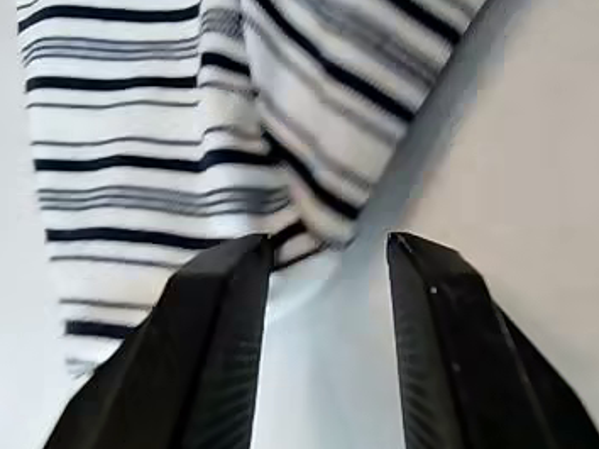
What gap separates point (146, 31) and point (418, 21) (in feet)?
0.228

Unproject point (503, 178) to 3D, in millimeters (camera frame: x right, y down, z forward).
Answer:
(43, -10, 105)

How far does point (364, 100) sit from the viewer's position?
0.350 feet

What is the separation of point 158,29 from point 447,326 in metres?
0.107

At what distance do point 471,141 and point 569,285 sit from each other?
3.7 cm

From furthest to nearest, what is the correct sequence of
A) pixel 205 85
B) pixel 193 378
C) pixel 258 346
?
pixel 205 85 > pixel 258 346 > pixel 193 378

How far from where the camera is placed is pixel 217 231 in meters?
0.115

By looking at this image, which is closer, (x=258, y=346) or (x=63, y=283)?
(x=258, y=346)

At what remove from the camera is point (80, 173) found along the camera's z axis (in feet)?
0.437

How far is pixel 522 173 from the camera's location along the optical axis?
0.340ft

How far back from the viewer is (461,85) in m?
0.115

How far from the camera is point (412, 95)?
4.32 inches

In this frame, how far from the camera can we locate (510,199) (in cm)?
10.3

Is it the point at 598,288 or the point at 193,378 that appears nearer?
the point at 193,378

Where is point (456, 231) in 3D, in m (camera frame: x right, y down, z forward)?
(0.034, 0.001, 0.107)

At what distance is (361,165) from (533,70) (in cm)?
4.3

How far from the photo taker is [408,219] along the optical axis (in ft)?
0.369

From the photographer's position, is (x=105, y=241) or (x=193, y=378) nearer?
(x=193, y=378)

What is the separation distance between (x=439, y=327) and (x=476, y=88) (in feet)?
0.228

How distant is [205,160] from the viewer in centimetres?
11.4

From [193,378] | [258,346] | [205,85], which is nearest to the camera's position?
[193,378]

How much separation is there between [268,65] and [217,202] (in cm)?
3.1

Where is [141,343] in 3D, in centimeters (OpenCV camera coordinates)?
(-2.0, 1.5, 6.6)
